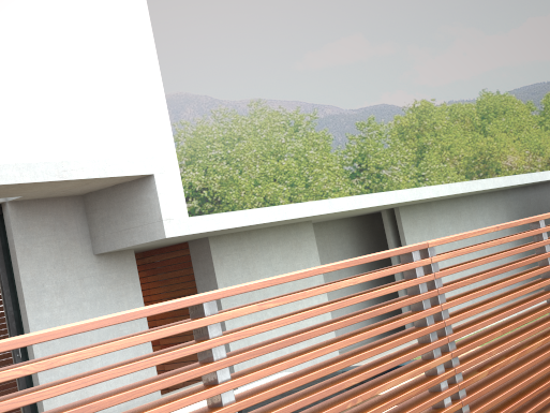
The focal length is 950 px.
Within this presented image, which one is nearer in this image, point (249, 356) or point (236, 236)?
point (249, 356)

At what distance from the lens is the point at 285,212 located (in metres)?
15.7

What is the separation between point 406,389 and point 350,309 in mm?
17710

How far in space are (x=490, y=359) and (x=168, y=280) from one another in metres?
12.0

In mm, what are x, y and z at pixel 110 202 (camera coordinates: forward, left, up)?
(13830, 2413, 60)

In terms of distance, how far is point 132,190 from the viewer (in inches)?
534

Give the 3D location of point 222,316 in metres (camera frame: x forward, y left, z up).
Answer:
(3.64, 0.20, -0.42)

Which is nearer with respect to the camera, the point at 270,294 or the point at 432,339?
the point at 432,339

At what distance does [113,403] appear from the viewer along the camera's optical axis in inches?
122

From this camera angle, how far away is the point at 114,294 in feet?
46.9

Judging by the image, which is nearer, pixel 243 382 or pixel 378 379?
pixel 243 382

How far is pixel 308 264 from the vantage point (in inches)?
735

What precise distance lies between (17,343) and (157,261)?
48.2ft

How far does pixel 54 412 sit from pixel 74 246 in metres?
11.1

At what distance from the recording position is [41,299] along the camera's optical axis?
13161mm

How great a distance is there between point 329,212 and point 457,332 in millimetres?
11591

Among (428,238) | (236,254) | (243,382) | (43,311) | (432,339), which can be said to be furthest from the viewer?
(428,238)

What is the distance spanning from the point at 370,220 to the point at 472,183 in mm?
3004

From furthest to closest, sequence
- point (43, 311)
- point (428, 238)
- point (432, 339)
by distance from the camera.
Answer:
point (428, 238), point (43, 311), point (432, 339)

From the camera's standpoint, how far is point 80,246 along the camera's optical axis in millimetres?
13952

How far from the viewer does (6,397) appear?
287 cm

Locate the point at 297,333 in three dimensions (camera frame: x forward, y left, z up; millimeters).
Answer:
(4131, -96, -548)

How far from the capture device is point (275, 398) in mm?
12446
